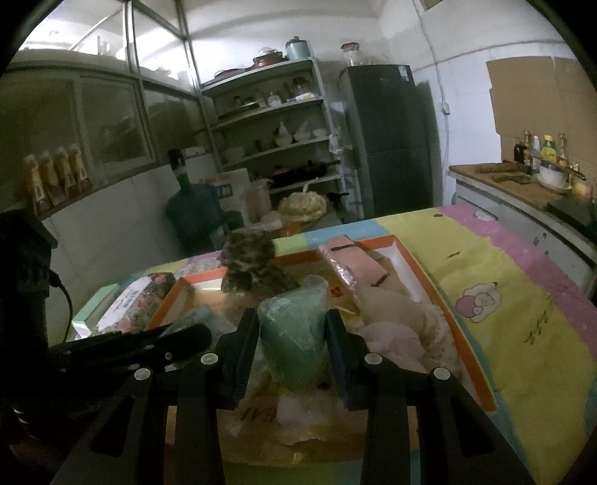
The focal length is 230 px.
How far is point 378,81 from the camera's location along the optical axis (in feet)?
4.14

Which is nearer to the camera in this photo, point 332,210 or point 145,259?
point 145,259

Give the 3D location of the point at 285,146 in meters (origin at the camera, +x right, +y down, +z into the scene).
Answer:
(-0.074, -0.885, 1.728)

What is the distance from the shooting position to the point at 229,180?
125.6 centimetres

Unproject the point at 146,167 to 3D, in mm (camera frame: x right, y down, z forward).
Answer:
(-727, -427, 898)

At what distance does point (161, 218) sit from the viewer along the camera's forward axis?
92.5 cm

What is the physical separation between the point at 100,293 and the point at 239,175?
112.7cm

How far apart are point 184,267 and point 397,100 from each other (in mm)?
1819

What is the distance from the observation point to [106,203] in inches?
23.07

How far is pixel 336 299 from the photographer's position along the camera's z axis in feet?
0.78

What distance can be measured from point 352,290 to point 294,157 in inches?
78.66

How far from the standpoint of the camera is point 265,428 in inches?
5.14

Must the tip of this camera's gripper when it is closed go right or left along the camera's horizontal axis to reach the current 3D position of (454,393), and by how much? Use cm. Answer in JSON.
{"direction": "right", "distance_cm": 5.4}

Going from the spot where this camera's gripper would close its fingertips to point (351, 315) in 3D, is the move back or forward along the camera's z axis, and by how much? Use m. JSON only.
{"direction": "forward", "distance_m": 0.081}

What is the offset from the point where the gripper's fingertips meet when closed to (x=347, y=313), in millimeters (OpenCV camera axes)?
(51, 20, 85)

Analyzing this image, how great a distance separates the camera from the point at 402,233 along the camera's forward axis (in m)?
0.33

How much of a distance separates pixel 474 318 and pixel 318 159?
2067mm

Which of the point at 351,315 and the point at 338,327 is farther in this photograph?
the point at 351,315

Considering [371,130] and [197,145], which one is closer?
[371,130]

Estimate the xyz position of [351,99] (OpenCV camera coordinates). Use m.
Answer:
(0.442, -1.205, 1.450)

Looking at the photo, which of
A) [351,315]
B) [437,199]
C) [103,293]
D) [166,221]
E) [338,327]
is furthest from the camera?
[437,199]

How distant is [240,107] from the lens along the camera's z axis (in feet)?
5.14

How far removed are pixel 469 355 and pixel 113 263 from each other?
86.8 cm

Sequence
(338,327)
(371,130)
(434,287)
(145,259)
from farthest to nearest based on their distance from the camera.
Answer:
(371,130) → (145,259) → (434,287) → (338,327)

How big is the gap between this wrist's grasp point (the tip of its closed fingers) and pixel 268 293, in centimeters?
8.6

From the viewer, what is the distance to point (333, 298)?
0.24m

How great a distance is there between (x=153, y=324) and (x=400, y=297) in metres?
0.26
